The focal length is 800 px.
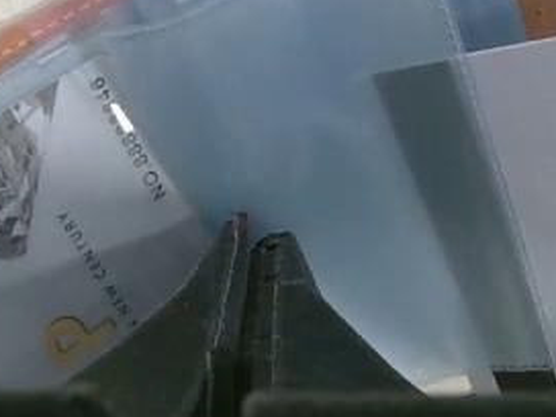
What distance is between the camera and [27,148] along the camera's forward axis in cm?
12.9

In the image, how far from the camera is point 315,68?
139mm

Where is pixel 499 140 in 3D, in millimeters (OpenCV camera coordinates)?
(37, -11, 131)

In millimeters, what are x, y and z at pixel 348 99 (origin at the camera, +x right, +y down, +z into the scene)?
(13, -20, 142)

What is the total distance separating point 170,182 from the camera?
5.52 inches

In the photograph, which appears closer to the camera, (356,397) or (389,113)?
(356,397)

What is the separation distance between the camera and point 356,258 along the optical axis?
0.499 feet

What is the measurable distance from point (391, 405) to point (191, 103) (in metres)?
0.109

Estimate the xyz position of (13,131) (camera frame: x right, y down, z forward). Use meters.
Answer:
(-0.042, -0.012, 0.128)

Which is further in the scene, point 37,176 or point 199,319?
point 37,176

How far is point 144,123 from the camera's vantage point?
135 millimetres

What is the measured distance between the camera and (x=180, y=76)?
13.6cm

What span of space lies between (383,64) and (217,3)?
31mm

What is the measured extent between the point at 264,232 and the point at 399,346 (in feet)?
0.122

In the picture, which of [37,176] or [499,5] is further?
[499,5]

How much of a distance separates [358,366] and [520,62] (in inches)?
2.52

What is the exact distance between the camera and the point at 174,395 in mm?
76

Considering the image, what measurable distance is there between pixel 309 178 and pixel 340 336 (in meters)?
0.056

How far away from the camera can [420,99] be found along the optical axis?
0.141 meters

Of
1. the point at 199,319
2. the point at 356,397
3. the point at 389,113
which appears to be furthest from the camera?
the point at 389,113

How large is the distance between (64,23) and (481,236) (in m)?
0.082

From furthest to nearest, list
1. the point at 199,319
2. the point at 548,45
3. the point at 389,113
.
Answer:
the point at 389,113 > the point at 548,45 > the point at 199,319

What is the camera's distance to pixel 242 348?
0.298ft
